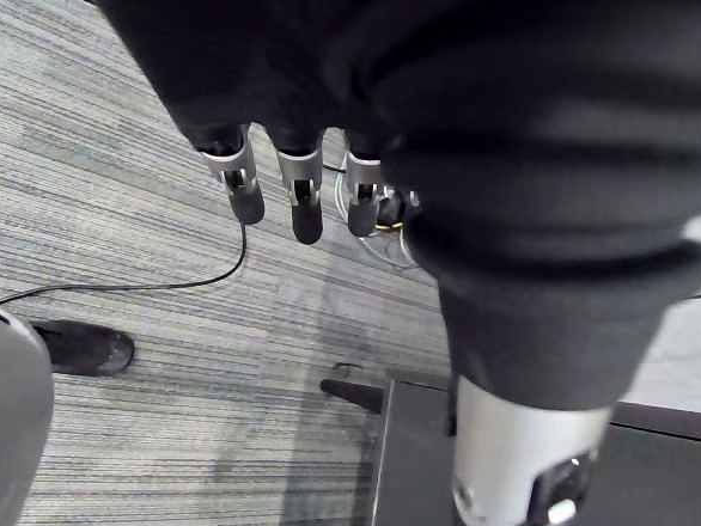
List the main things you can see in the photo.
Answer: robot fingers, thumb-like robot digit, striped grey floor, cables, dark box-like object
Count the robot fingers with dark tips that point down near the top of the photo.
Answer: three
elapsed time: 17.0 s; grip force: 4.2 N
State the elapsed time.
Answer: 17.0 s
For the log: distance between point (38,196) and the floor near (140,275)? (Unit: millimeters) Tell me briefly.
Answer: I'd say 160 mm.
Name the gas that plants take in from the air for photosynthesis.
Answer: carbon dioxide
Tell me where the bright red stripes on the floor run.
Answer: The stripes on the floor are grey, not bright red, and they run roughly across the photo.
